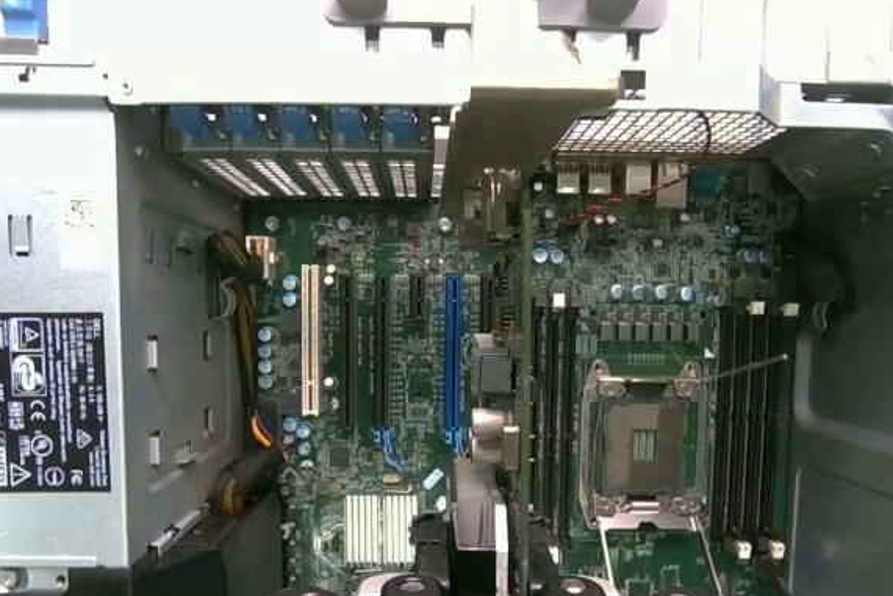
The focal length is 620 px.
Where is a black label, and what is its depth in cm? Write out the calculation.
Position in the image: (33, 366)
Edges: (32, 313), (37, 490)
Size in pixels = sqrt((37 - 32)**2 + (490 - 313)**2) = 177 px
Real size ~ 6.3 cm
Depth = focal length * real size / size in pixels = 620 * 6.3 / 177 = 22.1 cm
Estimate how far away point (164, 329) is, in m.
0.26
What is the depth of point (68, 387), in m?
0.22
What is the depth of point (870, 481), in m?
0.31
